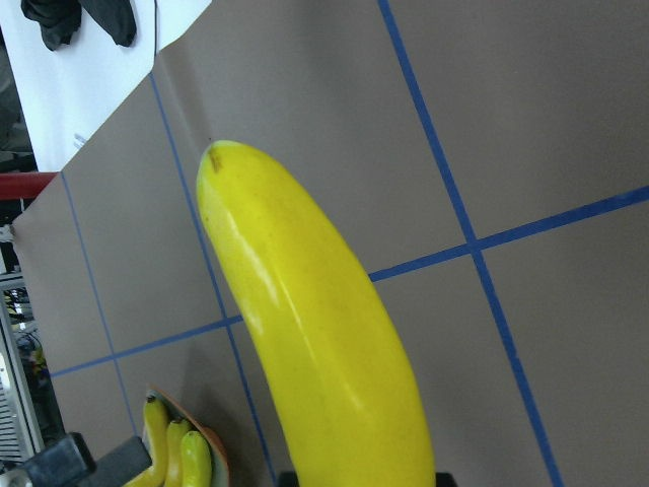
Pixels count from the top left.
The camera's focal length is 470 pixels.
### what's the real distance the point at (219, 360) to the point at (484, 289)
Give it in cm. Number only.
44.2

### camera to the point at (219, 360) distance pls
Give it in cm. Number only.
71.7

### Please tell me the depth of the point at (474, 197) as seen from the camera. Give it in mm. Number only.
426

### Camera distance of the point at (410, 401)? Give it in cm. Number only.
13.7

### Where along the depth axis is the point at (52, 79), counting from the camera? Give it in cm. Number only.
118.7

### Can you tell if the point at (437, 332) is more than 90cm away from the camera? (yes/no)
no

